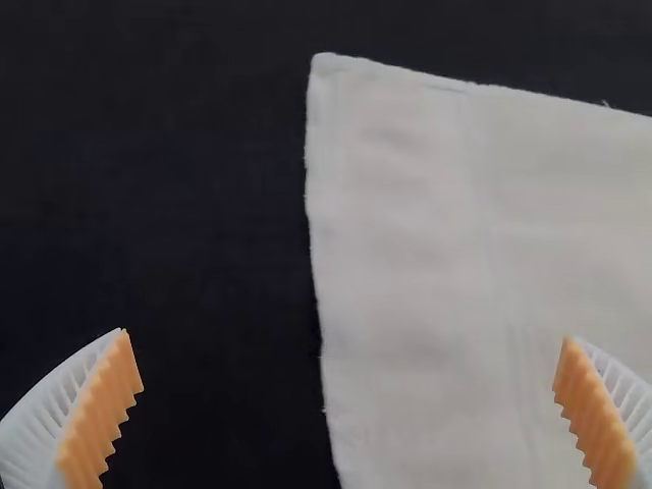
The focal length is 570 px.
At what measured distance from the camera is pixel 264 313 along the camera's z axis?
21.8cm

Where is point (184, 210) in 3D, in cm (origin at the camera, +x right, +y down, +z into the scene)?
(-7.1, -1.9, 23.0)

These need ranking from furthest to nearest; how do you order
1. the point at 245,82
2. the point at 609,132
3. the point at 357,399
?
the point at 609,132
the point at 245,82
the point at 357,399

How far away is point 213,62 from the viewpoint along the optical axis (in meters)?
0.27

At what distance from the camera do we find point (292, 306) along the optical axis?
222mm

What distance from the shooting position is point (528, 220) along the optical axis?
0.27 meters

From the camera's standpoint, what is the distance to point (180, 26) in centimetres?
28.0

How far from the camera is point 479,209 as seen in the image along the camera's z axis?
265mm

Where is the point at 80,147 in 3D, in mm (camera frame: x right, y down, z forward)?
(-127, -51, 232)

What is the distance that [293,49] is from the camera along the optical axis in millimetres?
288

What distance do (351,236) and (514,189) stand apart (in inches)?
3.67

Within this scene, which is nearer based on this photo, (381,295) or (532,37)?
(381,295)

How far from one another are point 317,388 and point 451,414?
0.06 metres

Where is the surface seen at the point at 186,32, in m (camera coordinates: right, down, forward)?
(-0.092, -0.124, 0.279)

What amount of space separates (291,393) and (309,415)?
0.01 meters

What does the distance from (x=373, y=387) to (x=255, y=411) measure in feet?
0.15

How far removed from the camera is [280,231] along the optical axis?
0.774 ft

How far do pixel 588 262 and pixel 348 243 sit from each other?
126 millimetres

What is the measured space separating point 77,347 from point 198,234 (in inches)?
2.78

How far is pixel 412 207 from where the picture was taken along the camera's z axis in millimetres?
256

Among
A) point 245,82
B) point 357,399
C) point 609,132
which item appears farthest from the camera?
point 609,132

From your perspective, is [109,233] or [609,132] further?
[609,132]

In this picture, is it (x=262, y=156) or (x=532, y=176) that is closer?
(x=262, y=156)
